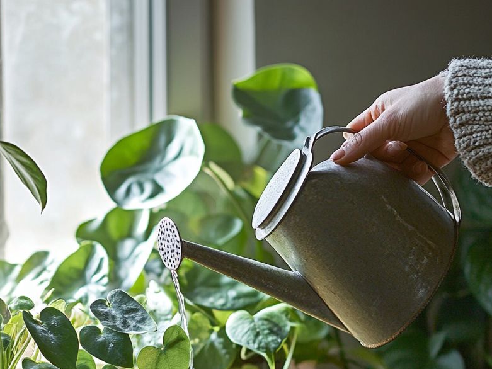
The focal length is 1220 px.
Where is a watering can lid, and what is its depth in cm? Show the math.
Location: (281, 192)
Edge pixels: (256, 237), (307, 147)
Size in pixels = √((307 - 256)² + (237 - 147)²) = 103 px
Physical size ≈ 10.1 cm
Distance = focal length · physical size / size in pixels = 1220 · 10.1 / 103 = 119.6 cm
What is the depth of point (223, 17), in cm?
178.2
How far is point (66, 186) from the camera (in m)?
1.75
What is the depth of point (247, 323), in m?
1.44
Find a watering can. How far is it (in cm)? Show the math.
Location: (342, 243)
Edge pixels: (158, 236), (454, 245)
Size in pixels = √((454 - 158)² + (245 - 236)²) = 296 px
Physical size ≈ 29.0 cm
Distance = focal length · physical size / size in pixels = 1220 · 29.0 / 296 = 119.5 cm
